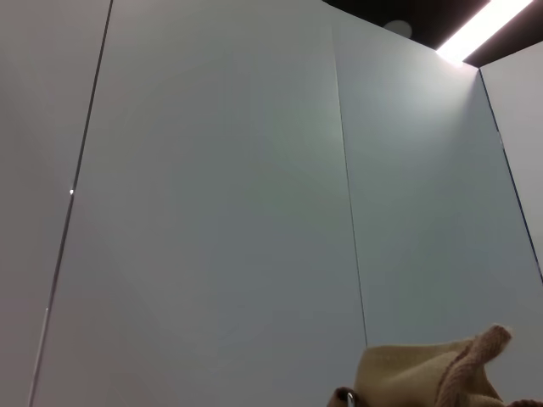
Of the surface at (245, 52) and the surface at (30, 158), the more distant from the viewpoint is the surface at (245, 52).
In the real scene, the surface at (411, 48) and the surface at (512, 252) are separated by forty-four centimetres, point to point.
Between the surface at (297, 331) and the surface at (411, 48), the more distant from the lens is the surface at (411, 48).
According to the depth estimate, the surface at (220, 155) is sixty-seven centimetres from the camera.
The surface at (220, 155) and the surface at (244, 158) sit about four centimetres from each other.
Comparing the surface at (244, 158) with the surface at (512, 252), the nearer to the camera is the surface at (244, 158).
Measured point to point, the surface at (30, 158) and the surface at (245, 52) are thirty-seven centimetres apart.
